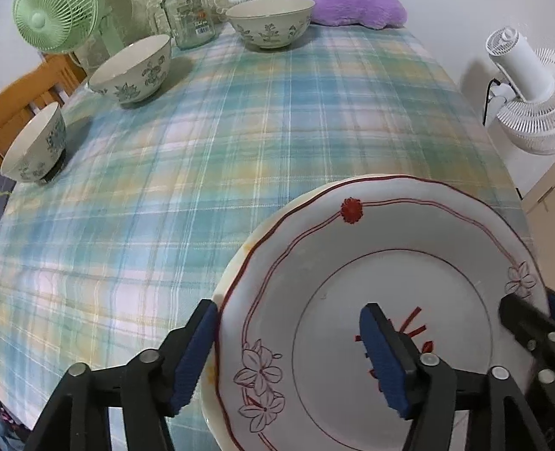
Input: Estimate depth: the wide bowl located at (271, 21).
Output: about 253 millimetres
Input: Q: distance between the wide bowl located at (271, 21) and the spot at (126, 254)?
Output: about 302 millimetres
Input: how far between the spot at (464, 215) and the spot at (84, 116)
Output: about 505 millimetres
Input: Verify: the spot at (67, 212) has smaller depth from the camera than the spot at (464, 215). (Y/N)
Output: N
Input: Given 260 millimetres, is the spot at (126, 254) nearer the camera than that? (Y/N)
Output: Y
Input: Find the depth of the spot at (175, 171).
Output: about 225 millimetres
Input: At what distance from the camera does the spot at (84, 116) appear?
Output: about 325 millimetres
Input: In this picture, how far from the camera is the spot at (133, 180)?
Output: about 229 millimetres
